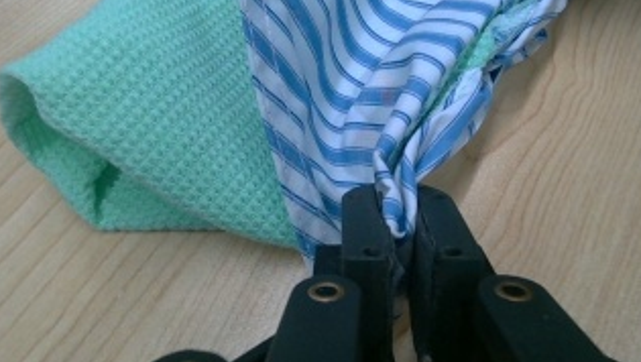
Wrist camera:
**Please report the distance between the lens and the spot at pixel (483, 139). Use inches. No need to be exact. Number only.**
5

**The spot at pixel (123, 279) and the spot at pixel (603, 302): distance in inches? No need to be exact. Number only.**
5

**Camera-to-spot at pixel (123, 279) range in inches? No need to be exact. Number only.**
5

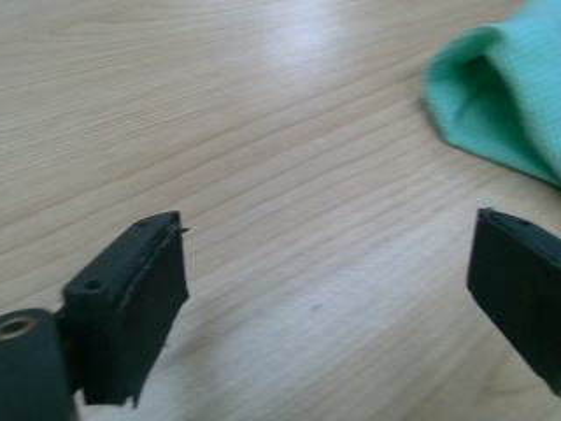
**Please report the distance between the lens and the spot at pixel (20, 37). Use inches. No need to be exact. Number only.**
8

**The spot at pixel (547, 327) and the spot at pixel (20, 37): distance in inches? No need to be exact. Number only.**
10

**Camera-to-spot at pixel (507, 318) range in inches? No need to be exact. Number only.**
3

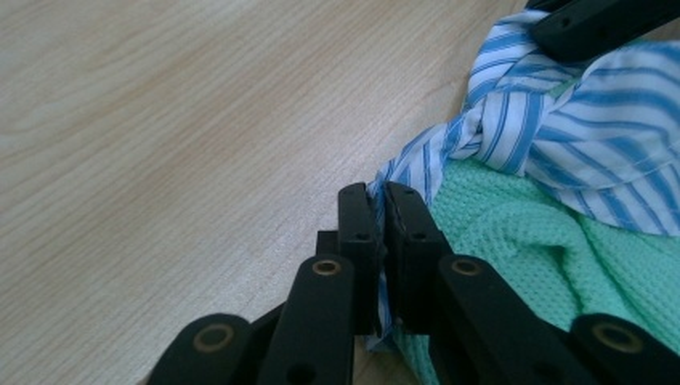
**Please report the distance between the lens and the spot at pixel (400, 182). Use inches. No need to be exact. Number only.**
4

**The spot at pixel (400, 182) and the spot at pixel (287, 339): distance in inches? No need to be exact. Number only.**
2

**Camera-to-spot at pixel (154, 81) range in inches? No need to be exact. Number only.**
5

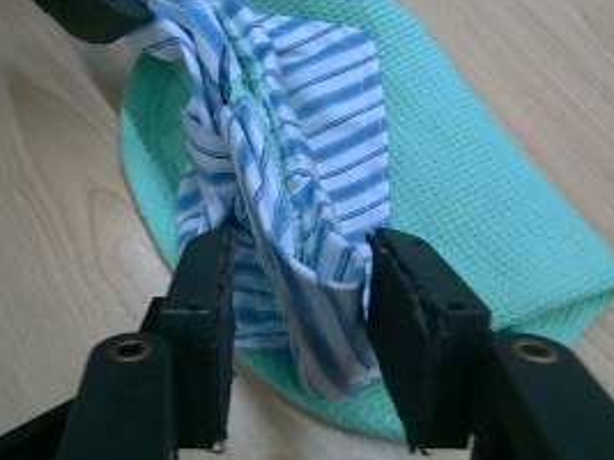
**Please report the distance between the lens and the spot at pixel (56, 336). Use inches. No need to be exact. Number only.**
5

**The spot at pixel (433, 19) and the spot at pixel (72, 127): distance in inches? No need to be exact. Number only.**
6

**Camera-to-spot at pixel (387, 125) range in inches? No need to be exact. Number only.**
7

